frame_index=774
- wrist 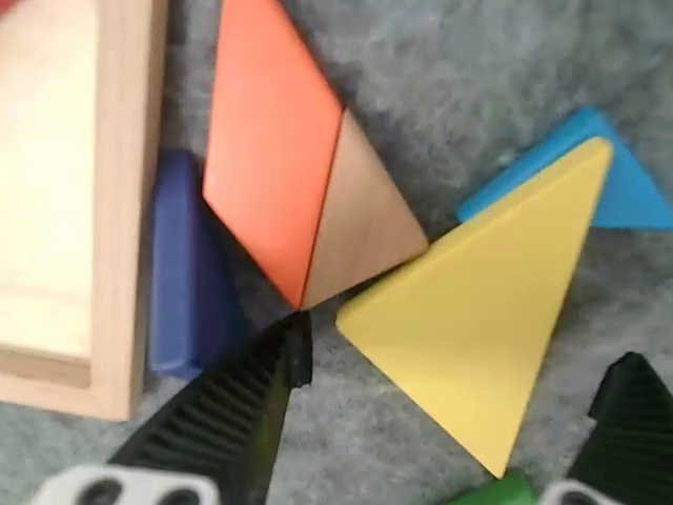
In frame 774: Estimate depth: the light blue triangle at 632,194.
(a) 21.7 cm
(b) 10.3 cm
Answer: b
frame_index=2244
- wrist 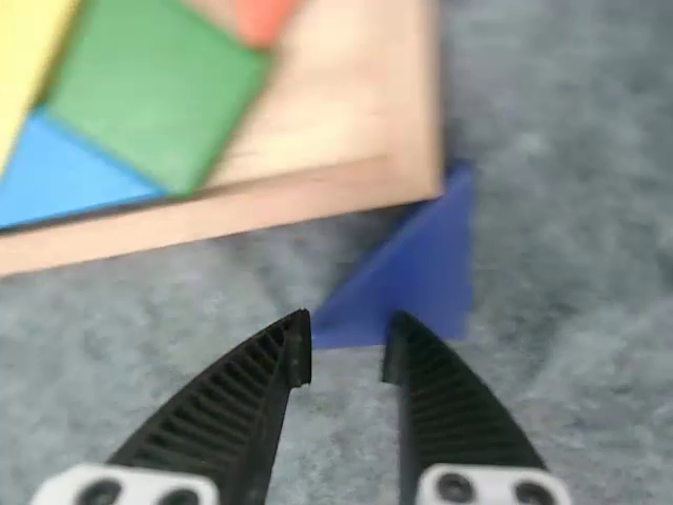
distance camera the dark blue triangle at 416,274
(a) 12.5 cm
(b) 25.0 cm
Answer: a
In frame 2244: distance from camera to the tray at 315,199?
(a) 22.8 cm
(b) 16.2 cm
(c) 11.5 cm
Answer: c
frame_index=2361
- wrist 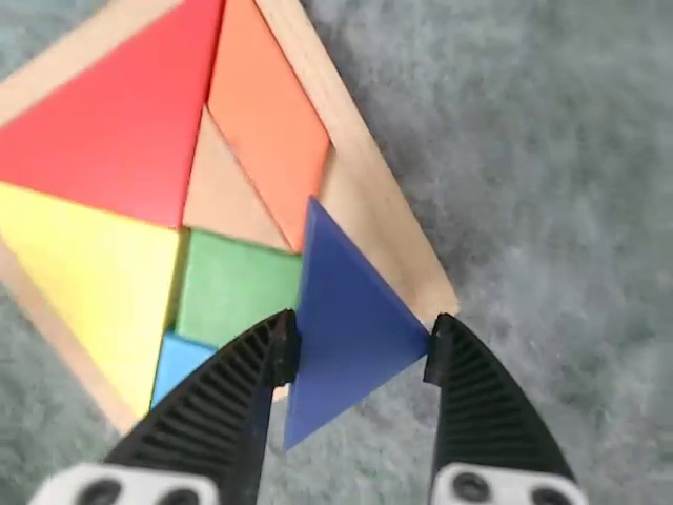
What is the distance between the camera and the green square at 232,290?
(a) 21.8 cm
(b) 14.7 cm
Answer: b
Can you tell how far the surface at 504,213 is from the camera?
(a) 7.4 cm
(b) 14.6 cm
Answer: b
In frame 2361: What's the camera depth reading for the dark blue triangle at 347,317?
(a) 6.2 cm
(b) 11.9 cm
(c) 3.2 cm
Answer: b
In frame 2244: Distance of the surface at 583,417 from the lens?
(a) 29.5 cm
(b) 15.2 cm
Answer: b
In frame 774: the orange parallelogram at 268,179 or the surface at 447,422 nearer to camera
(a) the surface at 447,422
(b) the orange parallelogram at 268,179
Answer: b
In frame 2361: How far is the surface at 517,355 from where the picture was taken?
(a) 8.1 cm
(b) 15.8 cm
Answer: b
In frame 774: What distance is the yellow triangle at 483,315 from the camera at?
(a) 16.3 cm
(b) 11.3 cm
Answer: b
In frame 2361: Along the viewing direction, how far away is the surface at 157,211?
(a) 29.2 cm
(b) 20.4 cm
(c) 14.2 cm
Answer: c
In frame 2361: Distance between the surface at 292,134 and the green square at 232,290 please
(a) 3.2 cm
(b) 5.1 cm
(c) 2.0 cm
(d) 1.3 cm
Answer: b
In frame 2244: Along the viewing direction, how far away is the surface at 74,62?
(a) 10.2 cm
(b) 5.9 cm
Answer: a
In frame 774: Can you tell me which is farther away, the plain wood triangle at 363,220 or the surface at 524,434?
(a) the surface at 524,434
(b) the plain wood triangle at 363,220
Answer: a
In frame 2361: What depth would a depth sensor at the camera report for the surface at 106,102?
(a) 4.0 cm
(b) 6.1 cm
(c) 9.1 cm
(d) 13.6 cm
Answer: d
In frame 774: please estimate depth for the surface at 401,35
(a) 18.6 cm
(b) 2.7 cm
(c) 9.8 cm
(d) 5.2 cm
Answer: c
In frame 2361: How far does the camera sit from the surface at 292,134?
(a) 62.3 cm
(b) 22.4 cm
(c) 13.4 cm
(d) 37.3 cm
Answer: c
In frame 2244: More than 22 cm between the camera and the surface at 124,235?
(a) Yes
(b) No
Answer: b
